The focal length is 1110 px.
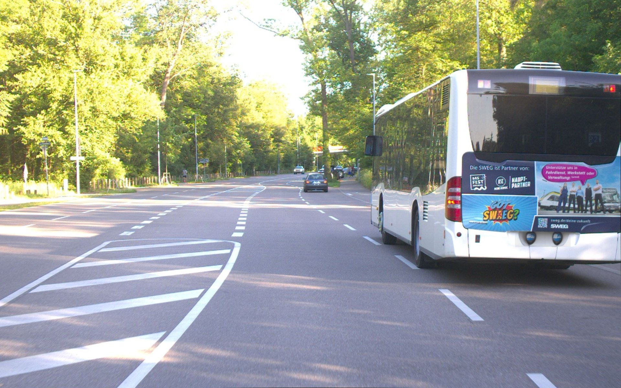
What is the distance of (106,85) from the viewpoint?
79.4m

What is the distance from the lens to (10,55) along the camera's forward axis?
49.1 meters

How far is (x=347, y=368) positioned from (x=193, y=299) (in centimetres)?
476

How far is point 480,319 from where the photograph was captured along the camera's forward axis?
11.6 metres

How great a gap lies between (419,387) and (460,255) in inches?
236

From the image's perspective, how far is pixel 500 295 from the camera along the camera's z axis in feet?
45.2

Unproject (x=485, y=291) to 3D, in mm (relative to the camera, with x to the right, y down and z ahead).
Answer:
(2274, 1291, 14232)

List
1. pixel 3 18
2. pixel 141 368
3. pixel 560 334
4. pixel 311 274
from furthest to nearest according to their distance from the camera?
1. pixel 3 18
2. pixel 311 274
3. pixel 560 334
4. pixel 141 368

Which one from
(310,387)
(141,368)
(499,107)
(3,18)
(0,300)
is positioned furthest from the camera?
(3,18)

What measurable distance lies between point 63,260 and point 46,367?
9.86 metres

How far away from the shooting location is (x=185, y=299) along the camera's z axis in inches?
513

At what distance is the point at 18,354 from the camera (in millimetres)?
9060

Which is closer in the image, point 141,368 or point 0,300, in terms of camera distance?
point 141,368

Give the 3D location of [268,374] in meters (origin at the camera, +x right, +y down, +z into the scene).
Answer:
(-0.30, 1.37, 8.27)

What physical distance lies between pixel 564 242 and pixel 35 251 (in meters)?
10.3

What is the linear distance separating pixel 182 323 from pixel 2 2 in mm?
38412

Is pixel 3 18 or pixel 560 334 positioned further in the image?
pixel 3 18

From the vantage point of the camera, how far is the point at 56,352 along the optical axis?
9164 millimetres

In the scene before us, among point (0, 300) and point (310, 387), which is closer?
point (310, 387)

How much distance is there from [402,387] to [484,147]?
20.2 ft

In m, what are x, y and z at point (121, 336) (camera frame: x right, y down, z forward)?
(-1.72, 1.34, 10.17)

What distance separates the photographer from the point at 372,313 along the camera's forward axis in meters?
11.9

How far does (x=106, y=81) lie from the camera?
261 ft
